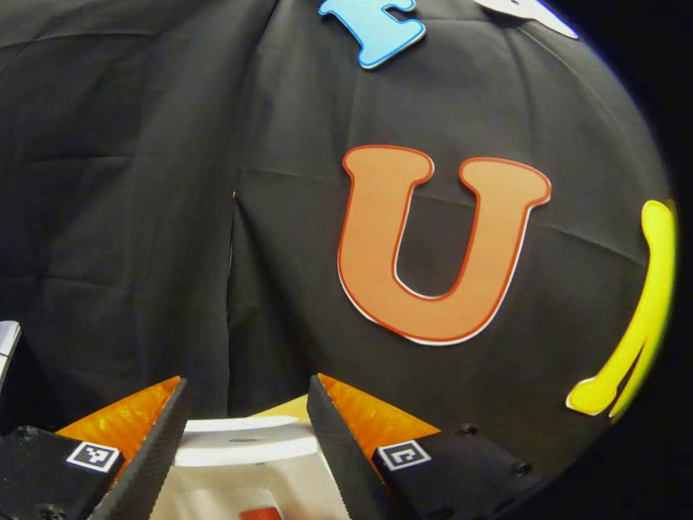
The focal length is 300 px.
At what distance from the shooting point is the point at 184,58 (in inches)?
16.51

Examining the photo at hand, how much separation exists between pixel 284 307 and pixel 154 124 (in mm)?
518

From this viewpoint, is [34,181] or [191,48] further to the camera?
[191,48]

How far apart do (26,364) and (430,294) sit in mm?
1013

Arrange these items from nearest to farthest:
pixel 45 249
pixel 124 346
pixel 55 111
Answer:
1. pixel 55 111
2. pixel 45 249
3. pixel 124 346

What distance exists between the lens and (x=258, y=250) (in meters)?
0.58

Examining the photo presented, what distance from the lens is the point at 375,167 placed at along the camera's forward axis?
1.411 ft

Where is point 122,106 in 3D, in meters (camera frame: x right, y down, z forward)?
(-0.426, -0.381, 0.388)

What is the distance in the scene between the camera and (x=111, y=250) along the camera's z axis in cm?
47.1

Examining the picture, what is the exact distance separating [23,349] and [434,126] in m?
1.10

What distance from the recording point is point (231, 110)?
0.52m

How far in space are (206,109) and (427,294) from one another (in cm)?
58.2

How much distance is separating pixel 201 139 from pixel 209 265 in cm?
32.4

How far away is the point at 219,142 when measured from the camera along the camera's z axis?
0.53 metres

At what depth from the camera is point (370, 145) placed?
43.5cm

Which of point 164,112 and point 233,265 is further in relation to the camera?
point 233,265

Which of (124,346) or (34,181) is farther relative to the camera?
(124,346)

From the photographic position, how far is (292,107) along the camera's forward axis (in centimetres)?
49.4

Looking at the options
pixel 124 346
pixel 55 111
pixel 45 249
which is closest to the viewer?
pixel 55 111

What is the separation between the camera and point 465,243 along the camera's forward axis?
35.5 cm

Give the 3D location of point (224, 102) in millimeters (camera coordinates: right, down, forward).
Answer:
(-234, -398, 506)

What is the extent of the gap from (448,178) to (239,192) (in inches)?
16.66

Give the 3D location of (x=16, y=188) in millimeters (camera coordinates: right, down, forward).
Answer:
(-675, -194, 290)
